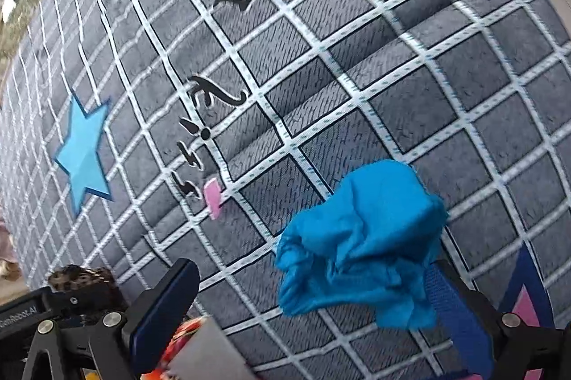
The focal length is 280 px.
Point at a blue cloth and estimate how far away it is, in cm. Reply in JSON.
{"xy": [364, 246], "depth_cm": 9.6}
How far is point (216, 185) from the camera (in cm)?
15.9
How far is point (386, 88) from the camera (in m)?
0.132
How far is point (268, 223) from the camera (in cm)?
15.6
